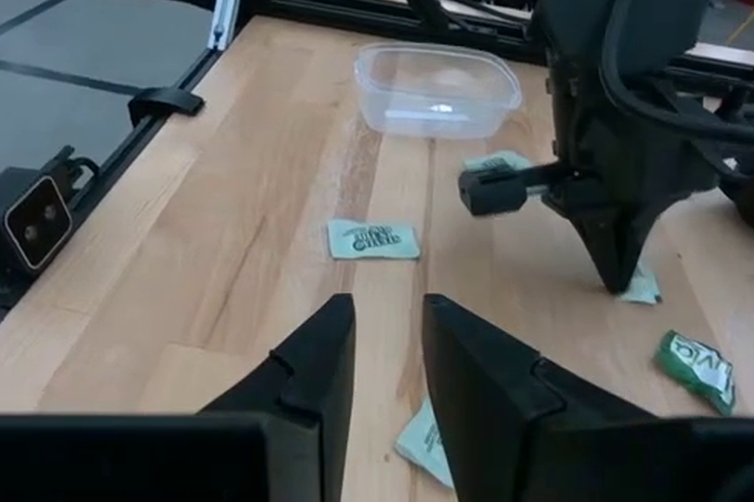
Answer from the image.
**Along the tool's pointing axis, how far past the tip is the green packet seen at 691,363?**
14.9cm.

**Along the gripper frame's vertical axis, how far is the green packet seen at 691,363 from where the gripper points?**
Down by 12.3cm.

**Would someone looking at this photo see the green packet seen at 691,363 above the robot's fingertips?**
No.

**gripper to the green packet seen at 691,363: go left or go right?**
Right.

